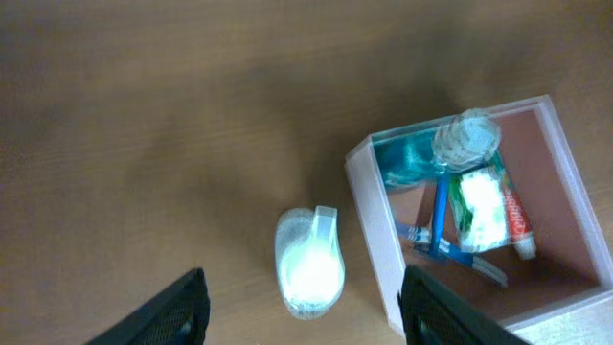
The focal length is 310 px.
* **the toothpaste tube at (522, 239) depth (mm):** 353
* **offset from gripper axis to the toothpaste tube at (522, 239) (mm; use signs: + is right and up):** (247, -151)
